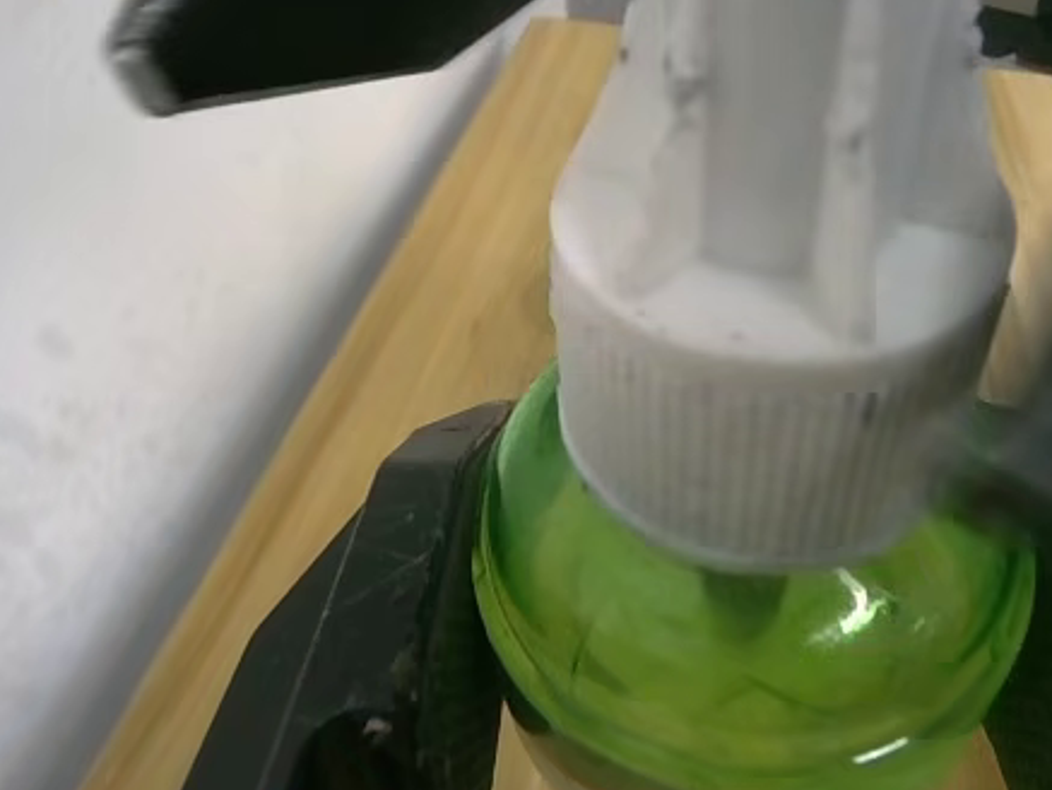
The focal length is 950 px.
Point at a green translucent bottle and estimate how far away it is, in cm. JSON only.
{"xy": [737, 726], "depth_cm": 6.2}
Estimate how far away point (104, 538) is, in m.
0.264
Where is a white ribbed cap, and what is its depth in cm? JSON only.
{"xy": [781, 220], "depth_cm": 5.1}
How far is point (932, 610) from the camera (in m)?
0.064
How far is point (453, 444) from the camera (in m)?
0.077
